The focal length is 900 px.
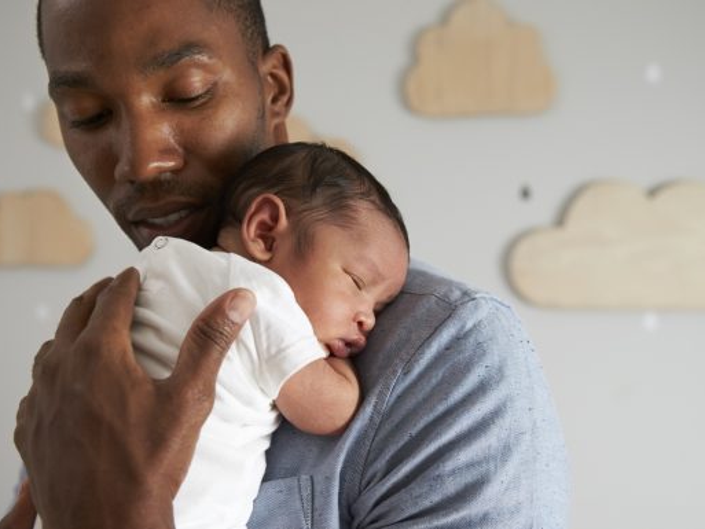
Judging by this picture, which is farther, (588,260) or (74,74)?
(588,260)

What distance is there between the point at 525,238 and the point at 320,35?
0.72 meters

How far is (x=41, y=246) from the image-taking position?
2438 mm

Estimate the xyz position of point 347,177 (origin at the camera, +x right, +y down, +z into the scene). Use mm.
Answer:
(-5, -82, 853)

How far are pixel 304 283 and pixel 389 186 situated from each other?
140 centimetres

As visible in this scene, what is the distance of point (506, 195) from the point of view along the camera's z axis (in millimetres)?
2153

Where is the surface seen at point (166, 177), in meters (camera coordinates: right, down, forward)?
(-0.19, -0.09, 0.92)

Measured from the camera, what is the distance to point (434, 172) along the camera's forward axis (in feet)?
7.17

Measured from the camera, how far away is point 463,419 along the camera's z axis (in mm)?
709

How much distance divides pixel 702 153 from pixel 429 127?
0.65 m

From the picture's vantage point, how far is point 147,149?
90 cm

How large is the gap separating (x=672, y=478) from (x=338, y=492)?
1.62m

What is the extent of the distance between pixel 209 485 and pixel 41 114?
6.35ft

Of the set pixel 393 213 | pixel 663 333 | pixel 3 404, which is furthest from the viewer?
pixel 3 404

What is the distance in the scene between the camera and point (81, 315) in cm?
79

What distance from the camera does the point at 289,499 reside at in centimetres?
75

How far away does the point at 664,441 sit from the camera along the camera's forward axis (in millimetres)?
2122

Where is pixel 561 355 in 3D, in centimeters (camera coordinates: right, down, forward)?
(50, 22, 214)

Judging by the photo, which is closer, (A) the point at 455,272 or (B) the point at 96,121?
(B) the point at 96,121

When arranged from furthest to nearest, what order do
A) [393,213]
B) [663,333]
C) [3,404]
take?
1. [3,404]
2. [663,333]
3. [393,213]

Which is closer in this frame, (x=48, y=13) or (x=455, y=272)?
(x=48, y=13)

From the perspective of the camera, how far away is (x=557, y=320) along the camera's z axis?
2.15 meters

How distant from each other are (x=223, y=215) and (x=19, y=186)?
176 centimetres
